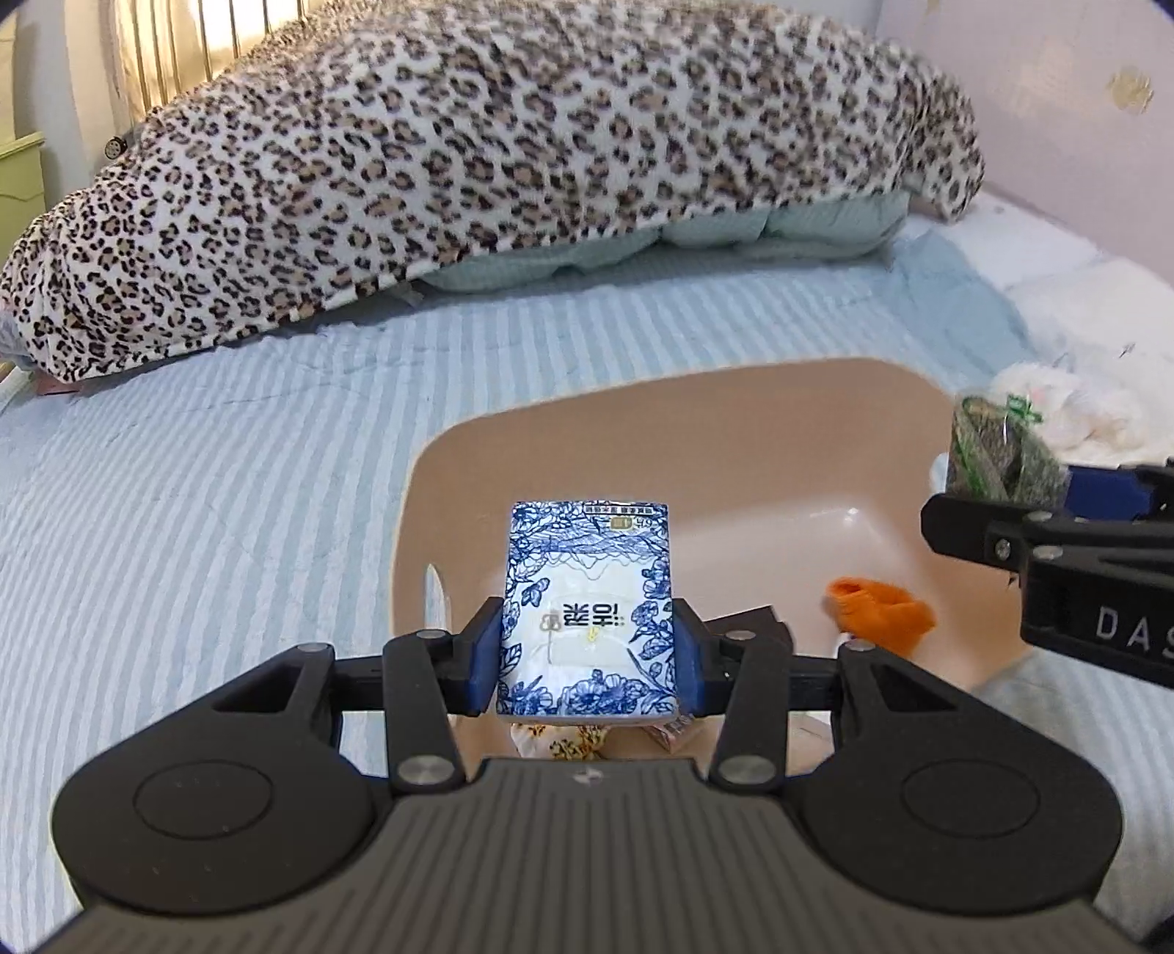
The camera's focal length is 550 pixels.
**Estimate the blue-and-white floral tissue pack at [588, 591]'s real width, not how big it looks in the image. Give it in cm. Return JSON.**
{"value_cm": 4.0}

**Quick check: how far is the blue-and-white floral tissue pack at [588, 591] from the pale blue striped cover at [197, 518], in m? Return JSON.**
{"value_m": 0.384}

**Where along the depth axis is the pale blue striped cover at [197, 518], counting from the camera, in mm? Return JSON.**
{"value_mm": 356}

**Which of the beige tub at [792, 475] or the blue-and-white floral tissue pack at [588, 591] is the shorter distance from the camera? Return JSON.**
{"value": "blue-and-white floral tissue pack"}

